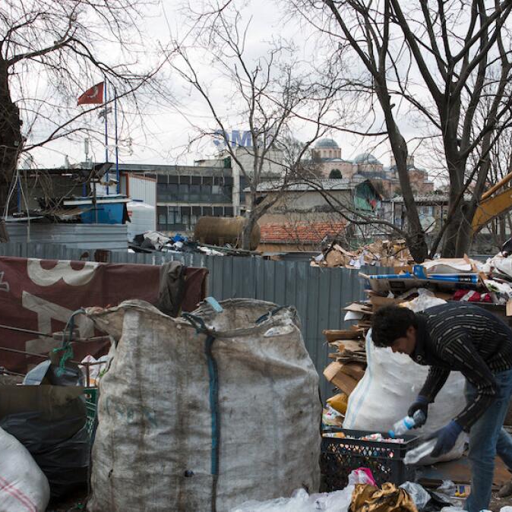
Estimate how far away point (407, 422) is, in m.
3.896
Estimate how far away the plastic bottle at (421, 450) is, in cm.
365.0
